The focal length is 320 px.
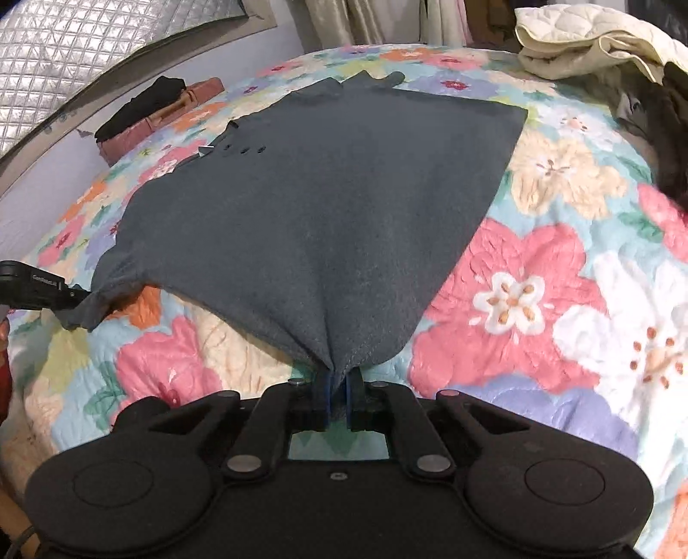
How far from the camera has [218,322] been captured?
0.22 m

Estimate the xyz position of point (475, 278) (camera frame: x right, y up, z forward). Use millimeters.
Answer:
(94, 13, 205)

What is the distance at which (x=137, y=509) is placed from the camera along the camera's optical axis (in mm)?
37

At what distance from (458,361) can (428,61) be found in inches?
27.08

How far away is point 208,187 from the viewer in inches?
13.90

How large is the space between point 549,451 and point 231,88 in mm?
1074

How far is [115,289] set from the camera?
257 millimetres

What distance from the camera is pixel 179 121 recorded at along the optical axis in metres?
0.70

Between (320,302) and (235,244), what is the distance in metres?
0.11

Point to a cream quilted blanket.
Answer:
[593,38]

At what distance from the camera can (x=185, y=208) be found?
33.6cm

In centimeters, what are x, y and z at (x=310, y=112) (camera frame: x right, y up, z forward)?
(-4.2, 28.4, 43.1)

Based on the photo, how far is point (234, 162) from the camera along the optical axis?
38.2 centimetres

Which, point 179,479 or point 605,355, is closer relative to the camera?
point 179,479

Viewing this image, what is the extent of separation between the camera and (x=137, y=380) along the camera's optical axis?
220 mm

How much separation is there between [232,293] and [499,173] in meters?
0.25

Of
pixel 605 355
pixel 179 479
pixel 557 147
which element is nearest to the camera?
pixel 179 479

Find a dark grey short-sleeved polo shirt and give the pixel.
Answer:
[310,206]

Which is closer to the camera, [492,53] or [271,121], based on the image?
[271,121]
